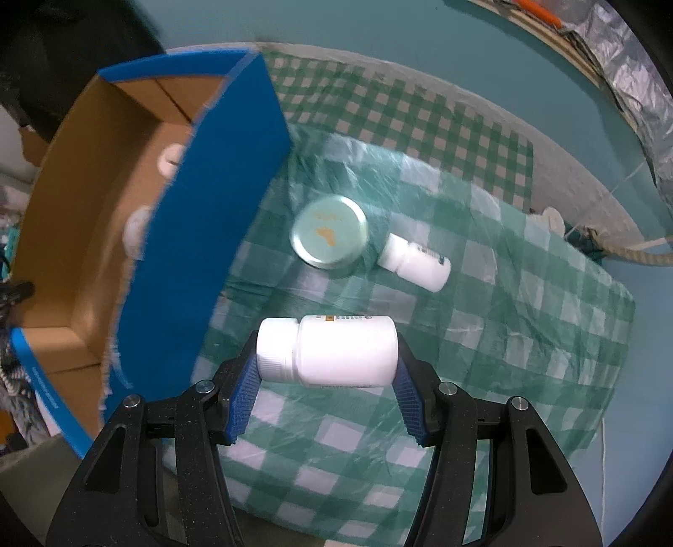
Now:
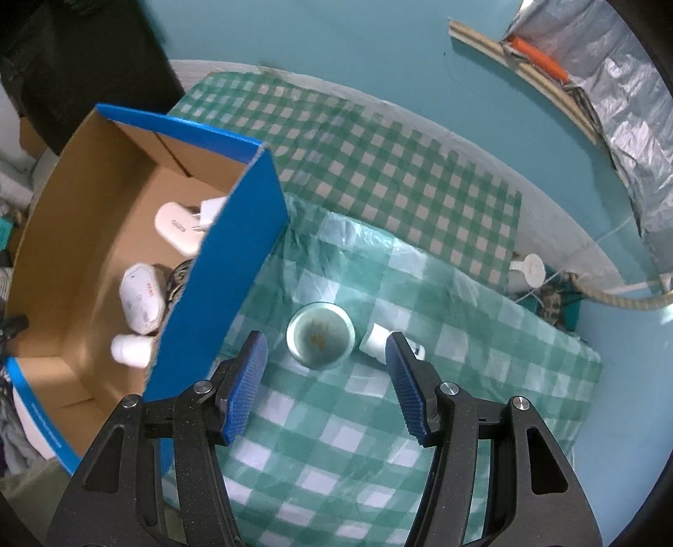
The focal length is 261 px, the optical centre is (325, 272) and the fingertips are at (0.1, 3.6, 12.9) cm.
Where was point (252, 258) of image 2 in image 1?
[253, 180]
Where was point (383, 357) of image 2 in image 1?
[404, 272]
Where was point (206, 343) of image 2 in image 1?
[205, 275]
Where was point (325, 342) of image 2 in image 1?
[334, 235]
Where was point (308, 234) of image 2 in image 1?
[313, 155]
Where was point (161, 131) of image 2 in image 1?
[159, 73]
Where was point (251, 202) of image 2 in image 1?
[243, 111]
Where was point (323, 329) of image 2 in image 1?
[331, 220]
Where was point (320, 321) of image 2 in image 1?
[326, 213]
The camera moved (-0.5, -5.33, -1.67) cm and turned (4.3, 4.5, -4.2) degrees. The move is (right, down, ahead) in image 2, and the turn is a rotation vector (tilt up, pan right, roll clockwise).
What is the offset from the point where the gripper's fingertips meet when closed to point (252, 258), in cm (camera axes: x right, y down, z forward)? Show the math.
Match in image 1: (253, 180)
Lens distortion: too large to triangulate
Depth ≈ 19.5 cm
Right of the camera ≈ -5.7 cm
Down from the camera ≈ -1.1 cm
From the fingertips = (right, down, depth) − fingertips = (-5.7, -1.1, 19.5) − (0.1, 3.6, 12.9) = (-5.8, -4.7, 6.6) cm
Would closing now pinch that exact spot? no
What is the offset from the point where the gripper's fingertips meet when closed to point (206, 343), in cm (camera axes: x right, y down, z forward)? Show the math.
Match in image 1: (205, 275)
Lens distortion: too large to triangulate
Depth ≈ 17.8 cm
Right of the camera ≈ -9.1 cm
Down from the camera ≈ 5.4 cm
From the fingertips = (right, down, depth) − fingertips = (-9.1, 5.4, 17.8) − (0.1, 3.6, 12.9) = (-9.2, 1.8, 4.9) cm
Would closing now pinch that exact spot? no
